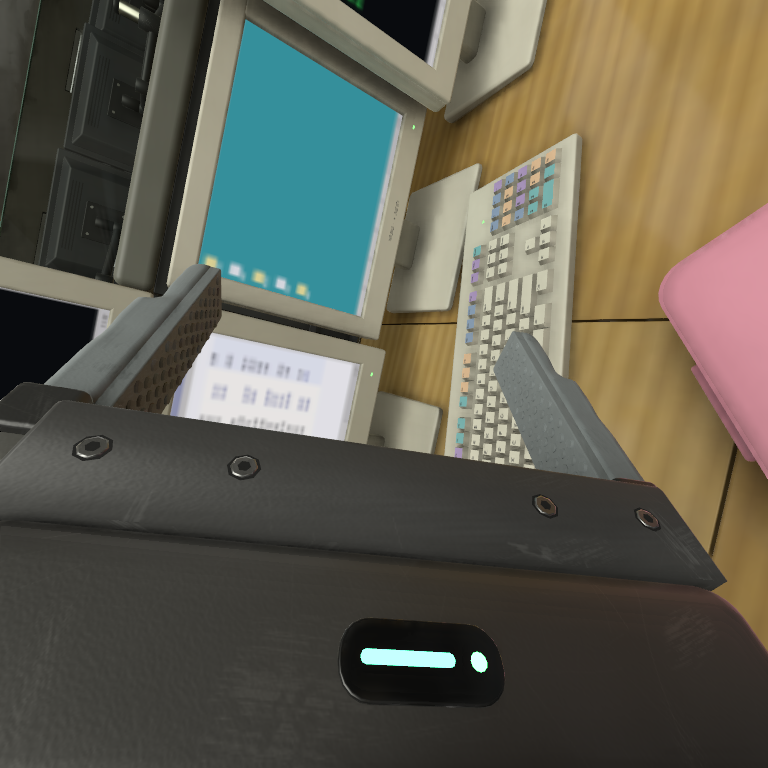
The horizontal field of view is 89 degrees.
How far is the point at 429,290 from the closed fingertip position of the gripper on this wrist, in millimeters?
511

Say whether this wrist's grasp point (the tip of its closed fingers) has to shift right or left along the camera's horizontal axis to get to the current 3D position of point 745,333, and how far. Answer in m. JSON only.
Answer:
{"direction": "right", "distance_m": 0.224}

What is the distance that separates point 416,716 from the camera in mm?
39

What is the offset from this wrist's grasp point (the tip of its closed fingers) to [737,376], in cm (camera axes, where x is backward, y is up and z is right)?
(-8.3, -1.9, 21.9)

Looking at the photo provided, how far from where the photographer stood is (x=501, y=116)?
0.578 m

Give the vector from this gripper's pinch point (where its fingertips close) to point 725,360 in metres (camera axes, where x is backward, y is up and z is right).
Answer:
(-0.089, -0.009, 0.217)

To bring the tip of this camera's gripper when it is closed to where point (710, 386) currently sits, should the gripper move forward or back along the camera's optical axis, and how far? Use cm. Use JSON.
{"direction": "forward", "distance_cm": 9.9}

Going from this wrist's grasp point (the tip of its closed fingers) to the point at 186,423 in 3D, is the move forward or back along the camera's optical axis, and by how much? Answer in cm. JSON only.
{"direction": "back", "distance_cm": 8.9}

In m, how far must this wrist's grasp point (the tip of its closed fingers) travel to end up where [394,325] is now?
0.605

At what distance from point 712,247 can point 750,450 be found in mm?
133

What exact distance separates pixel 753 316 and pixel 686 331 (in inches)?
1.38

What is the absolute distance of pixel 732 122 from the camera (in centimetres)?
32.3

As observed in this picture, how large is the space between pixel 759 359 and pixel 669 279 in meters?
0.081

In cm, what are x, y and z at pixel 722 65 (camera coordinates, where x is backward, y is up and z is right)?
(-33.6, 27.6, 29.4)

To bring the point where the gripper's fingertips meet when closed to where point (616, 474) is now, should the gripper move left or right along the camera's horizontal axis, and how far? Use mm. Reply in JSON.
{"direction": "right", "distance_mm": 64}

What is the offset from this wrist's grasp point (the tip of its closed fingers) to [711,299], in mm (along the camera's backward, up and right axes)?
(-101, 32, 218)

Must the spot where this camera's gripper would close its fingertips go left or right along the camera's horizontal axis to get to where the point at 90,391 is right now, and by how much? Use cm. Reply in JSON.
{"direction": "left", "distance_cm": 5.4}

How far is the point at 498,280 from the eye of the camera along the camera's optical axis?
49.7cm

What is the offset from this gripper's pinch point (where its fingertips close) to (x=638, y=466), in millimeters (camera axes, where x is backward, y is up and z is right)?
(-190, -96, 229)

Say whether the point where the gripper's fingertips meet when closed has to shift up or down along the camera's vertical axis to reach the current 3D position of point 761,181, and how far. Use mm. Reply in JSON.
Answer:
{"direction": "up", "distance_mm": 133}
